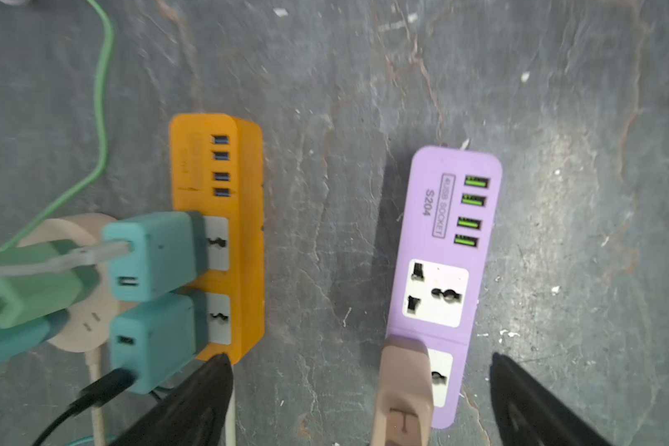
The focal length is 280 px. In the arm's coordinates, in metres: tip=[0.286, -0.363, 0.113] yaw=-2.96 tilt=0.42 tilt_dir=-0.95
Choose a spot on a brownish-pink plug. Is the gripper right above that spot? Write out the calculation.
Brownish-pink plug: pixel (405, 386)
Going straight down, the gripper lands at: (386, 271)
Gap right in the image ≈ 0.015 m
Gap up in the image ≈ -0.029 m
Image right, in the arm's axes = (cos(yaw), sin(yaw)) = (cos(-2.96), sin(-2.96)) = (-0.984, -0.181)
Image up, in the arm's axes = (-sin(yaw), cos(yaw)) = (0.181, -0.984)
Move = gap right * image right + gap up * image up = 0.015 * (-0.984, -0.181) + (-0.029) * (0.181, -0.984) = (-0.020, 0.026) m
New position = tip + move = (0.286, -0.363) + (-0.020, 0.026) = (0.266, -0.337) m
Length of the move = sqrt((-0.020)^2 + 0.026^2) = 0.033 m
Lined up (within 0.02 m)? 0.033 >= 0.02, so no
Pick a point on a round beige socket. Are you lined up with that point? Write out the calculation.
Round beige socket: pixel (73, 231)
Going straight down, the gripper lands at: (386, 271)
Gap right in the image ≈ -0.230 m
Gap up in the image ≈ 0.026 m
Image right, in the arm's axes = (cos(yaw), sin(yaw)) = (cos(-2.96), sin(-2.96)) = (-0.984, -0.181)
Image up, in the arm's axes = (-sin(yaw), cos(yaw)) = (0.181, -0.984)
Move = gap right * image right + gap up * image up = -0.230 * (-0.984, -0.181) + 0.026 * (0.181, -0.984) = (0.231, 0.016) m
New position = tip + move = (0.286, -0.363) + (0.231, 0.016) = (0.517, -0.347) m
Length of the move = sqrt(0.231^2 + 0.016^2) = 0.232 m
Lined up (within 0.02 m)? 0.232 >= 0.02, so no
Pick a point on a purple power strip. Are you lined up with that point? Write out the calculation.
Purple power strip: pixel (444, 222)
Going straight down, the gripper lands at: (386, 271)
Gap right in the image ≈ 0.035 m
Gap up in the image ≈ 0.038 m
Image right, in the arm's axes = (cos(yaw), sin(yaw)) = (cos(-2.96), sin(-2.96)) = (-0.984, -0.181)
Image up, in the arm's axes = (-sin(yaw), cos(yaw)) = (0.181, -0.984)
Move = gap right * image right + gap up * image up = 0.035 * (-0.984, -0.181) + 0.038 * (0.181, -0.984) = (-0.028, -0.044) m
New position = tip + move = (0.286, -0.363) + (-0.028, -0.044) = (0.258, -0.407) m
Length of the move = sqrt((-0.028)^2 + (-0.044)^2) = 0.052 m
Lined up (within 0.02 m)? 0.052 >= 0.02, so no
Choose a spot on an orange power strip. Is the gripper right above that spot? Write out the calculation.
Orange power strip: pixel (245, 178)
Going straight down, the gripper lands at: (386, 271)
Gap right in the image ≈ -0.091 m
Gap up in the image ≈ 0.062 m
Image right, in the arm's axes = (cos(yaw), sin(yaw)) = (cos(-2.96), sin(-2.96)) = (-0.984, -0.181)
Image up, in the arm's axes = (-sin(yaw), cos(yaw)) = (0.181, -0.984)
Move = gap right * image right + gap up * image up = -0.091 * (-0.984, -0.181) + 0.062 * (0.181, -0.984) = (0.101, -0.045) m
New position = tip + move = (0.286, -0.363) + (0.101, -0.045) = (0.387, -0.408) m
Length of the move = sqrt(0.101^2 + (-0.045)^2) = 0.111 m
Lined up (within 0.02 m)? 0.111 >= 0.02, so no
